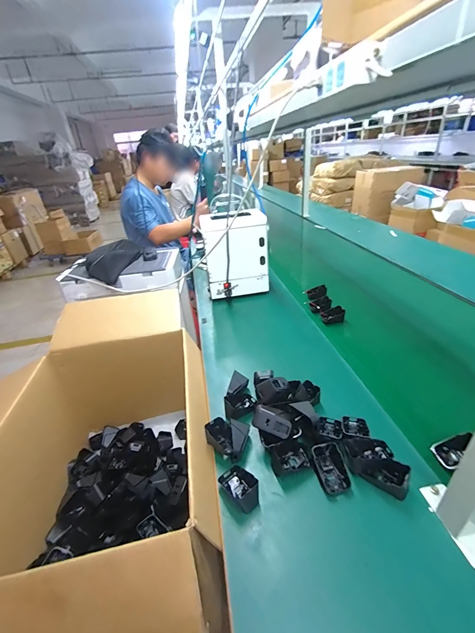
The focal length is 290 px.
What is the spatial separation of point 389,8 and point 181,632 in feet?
3.08

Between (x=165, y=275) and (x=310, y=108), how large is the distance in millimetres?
1661

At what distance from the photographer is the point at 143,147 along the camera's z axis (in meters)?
1.61

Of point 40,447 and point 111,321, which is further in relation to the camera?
point 111,321

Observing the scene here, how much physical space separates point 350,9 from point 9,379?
1030 mm

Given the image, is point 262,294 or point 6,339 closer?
point 262,294

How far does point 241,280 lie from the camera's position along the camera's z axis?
1.07 meters

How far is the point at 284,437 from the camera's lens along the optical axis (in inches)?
19.46

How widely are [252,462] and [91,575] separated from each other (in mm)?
272

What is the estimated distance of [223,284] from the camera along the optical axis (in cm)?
106.3

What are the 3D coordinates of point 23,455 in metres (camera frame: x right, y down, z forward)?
(-0.419, 0.272, 0.560)

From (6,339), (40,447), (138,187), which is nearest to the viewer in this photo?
(40,447)

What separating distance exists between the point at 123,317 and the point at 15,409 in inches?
12.69

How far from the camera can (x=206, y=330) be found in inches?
36.25

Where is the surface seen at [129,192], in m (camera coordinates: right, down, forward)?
(-0.578, -0.662, 1.538)

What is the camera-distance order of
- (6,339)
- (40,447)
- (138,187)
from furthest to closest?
1. (6,339)
2. (138,187)
3. (40,447)

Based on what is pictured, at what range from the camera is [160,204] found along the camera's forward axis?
1.80 m

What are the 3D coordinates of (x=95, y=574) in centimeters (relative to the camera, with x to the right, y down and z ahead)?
(-16.8, 30.6, 33.9)

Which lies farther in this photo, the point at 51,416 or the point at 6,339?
the point at 6,339

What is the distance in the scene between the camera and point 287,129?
2152 millimetres

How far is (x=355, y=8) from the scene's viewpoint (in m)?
0.50

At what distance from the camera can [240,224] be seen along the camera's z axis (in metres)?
0.98

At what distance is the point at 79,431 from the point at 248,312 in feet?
2.13
